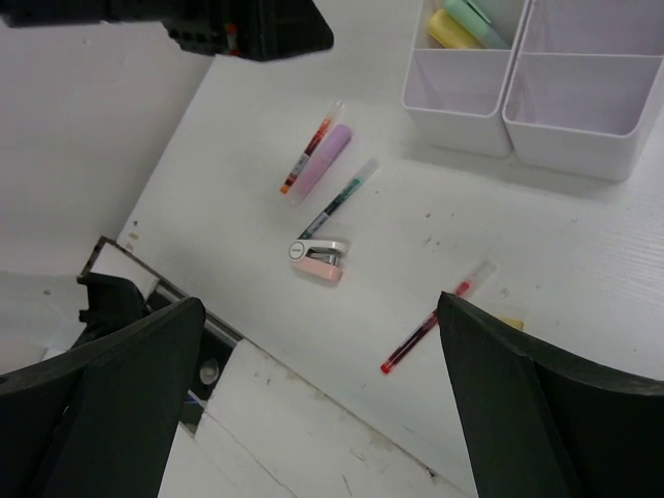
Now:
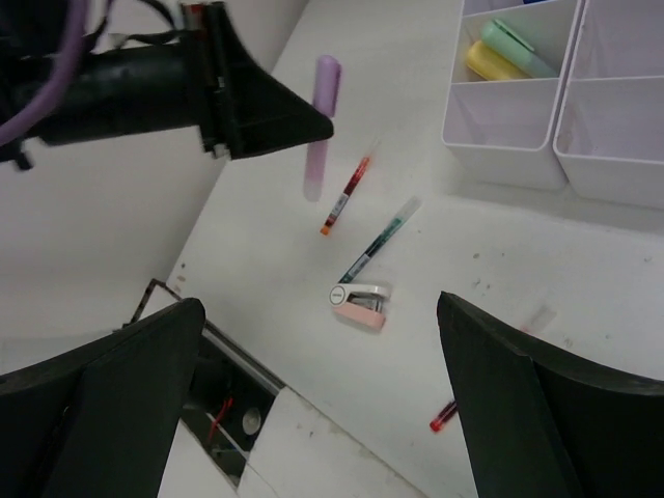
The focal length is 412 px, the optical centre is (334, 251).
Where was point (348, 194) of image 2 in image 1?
[308, 154]
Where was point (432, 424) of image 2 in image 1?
[382, 367]
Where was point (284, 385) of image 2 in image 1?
[242, 337]
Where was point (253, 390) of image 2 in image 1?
[210, 343]
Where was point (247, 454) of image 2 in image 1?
[204, 403]
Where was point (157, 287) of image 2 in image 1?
[107, 245]
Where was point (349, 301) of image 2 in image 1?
[307, 256]
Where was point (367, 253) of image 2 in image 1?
[326, 211]
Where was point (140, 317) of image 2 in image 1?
[90, 277]
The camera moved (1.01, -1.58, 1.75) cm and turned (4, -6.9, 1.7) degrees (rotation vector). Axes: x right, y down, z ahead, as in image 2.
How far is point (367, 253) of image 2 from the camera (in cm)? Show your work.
Same point in image 1: (326, 211)
Lens distortion: small
With the camera's turn undone = (326, 211) rotated by (-4, 6.9, -1.7) degrees = (375, 239)
Parallax in y = 239 − 253 = -14 px
Pixels from centre = 239 − 251 = -12 px
Depth = (focal length × move down − pixels from centre × move ahead) ÷ parallax = (412 × (-1.58) − (-12) × 1.75) ÷ (-14) = (-650.96 − (-21)) ÷ (-14) = -629.96 ÷ (-14) = 45.0 cm
